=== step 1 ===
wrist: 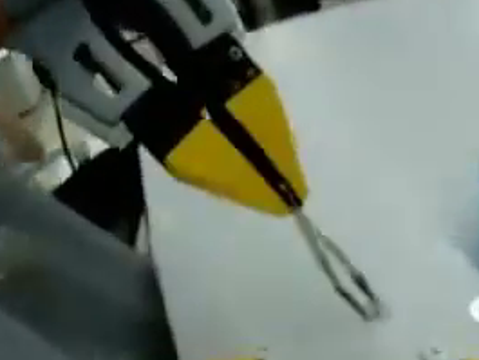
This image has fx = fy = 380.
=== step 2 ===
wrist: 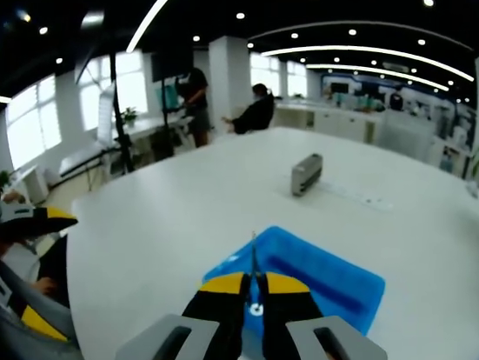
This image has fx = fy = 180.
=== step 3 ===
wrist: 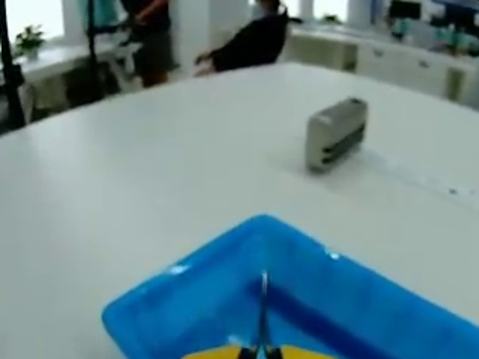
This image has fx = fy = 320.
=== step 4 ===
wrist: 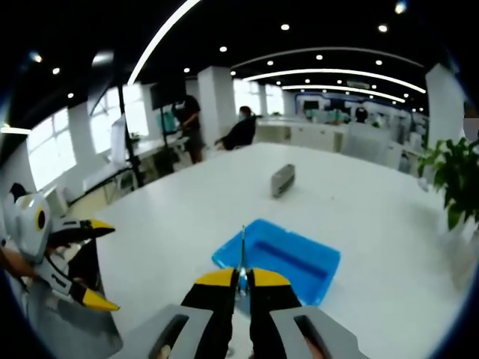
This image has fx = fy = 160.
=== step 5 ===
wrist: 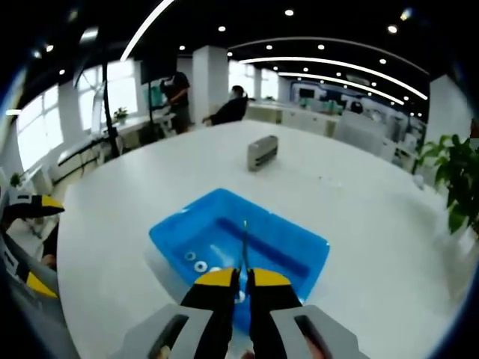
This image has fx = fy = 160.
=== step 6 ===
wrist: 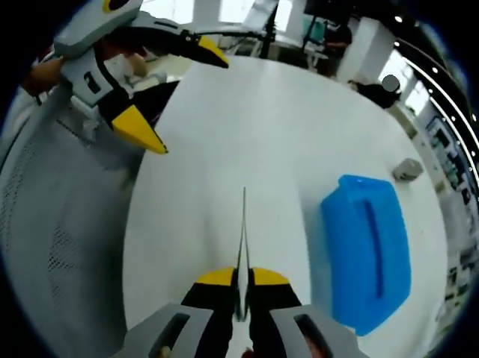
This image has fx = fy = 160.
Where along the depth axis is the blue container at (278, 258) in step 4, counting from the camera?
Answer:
26.8 centimeters
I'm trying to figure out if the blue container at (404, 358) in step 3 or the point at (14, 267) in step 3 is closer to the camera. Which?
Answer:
the blue container at (404, 358) in step 3
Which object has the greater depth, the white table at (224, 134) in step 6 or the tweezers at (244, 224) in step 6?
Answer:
the white table
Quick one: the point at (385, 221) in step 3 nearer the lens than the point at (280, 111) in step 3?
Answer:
yes
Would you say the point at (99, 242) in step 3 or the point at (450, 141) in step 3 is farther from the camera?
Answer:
the point at (450, 141) in step 3
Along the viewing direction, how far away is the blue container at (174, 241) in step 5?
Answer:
18.7 centimeters
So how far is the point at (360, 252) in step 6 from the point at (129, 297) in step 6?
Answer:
22.5 centimeters
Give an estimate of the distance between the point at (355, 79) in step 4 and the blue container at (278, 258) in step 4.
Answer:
535.2 centimeters
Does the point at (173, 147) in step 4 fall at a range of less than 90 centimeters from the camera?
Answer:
no
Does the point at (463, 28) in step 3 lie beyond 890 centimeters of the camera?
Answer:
no
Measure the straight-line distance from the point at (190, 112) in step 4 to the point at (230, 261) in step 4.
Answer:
244.1 centimeters
